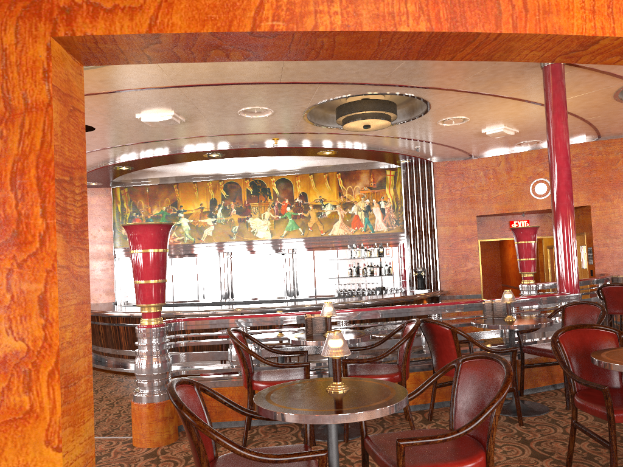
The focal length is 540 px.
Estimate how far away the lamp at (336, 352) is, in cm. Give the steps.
Endpoints: (337, 330), (332, 393)
True size: about 27.2 cm
Apparent size = sqrt((337 - 332)^2 + (393 - 330)^2) = 63 px
Distance from the camera = focal length * true size / apparent size = 540 * 27.2 / 63 = 233.1 cm
